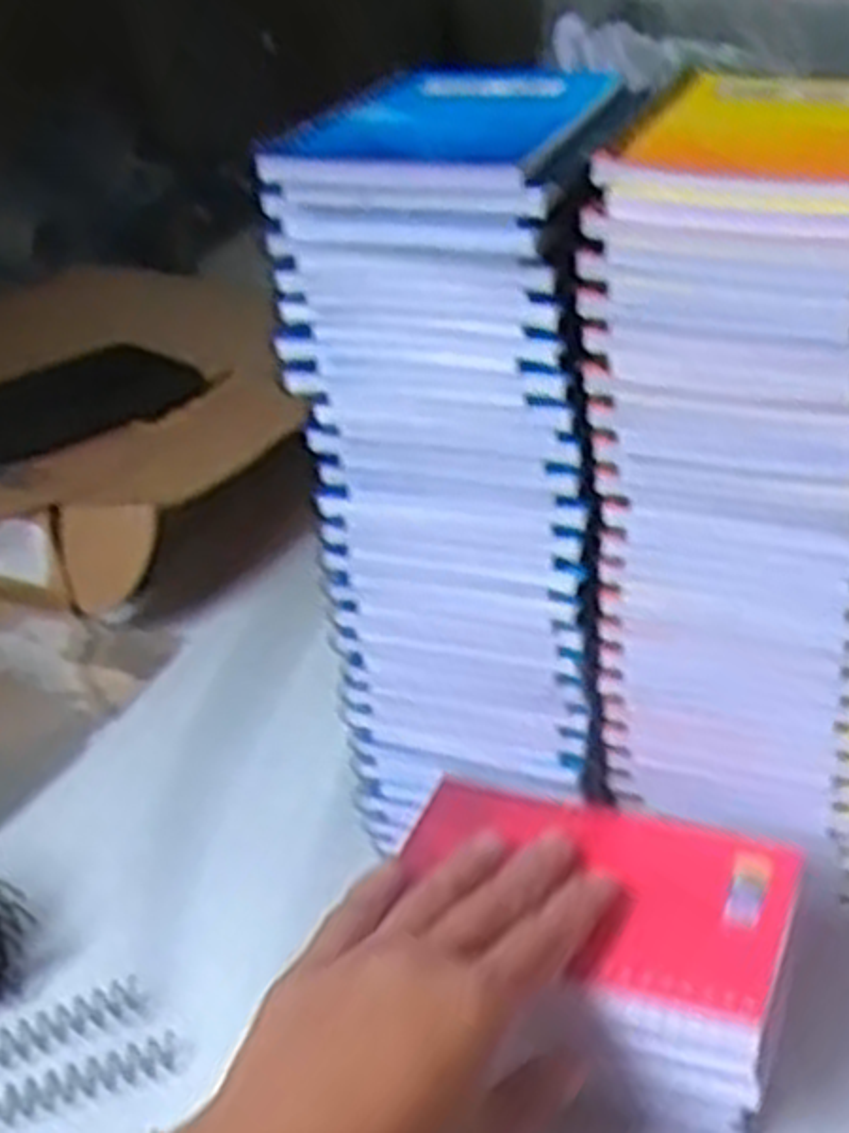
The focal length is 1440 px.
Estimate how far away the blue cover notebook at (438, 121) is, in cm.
45.7
